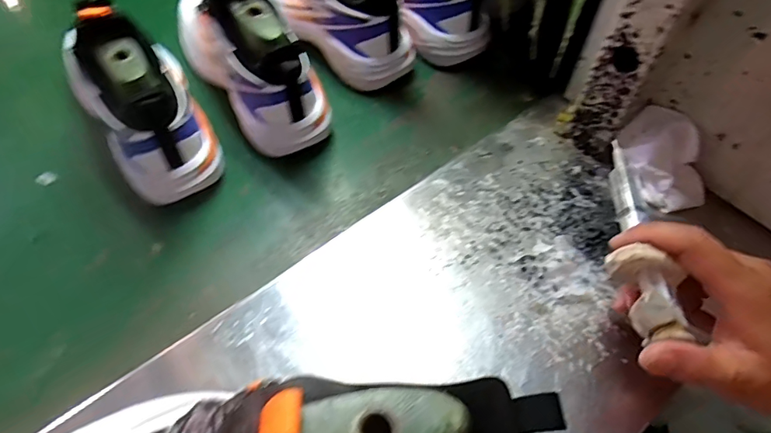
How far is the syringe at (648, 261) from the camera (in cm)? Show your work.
Edges: (613, 140), (699, 343)
Real size ≈ 13.8 cm
Size in pixels = √((699 - 613)² + (343 - 140)²) = 220 px
Focal length ≈ 480 px
Distance from the camera = focal length × real size / size in pixels = 480 × 13.8 / 220 = 30.1 cm
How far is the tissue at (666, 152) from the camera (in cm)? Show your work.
Edges: (661, 106), (661, 211)
Real size ≈ 8.6 cm
Size in pixels = 211 - 106 = 105 px
Distance from the camera = focal length × real size / size in pixels = 480 × 8.6 / 105 = 39.3 cm
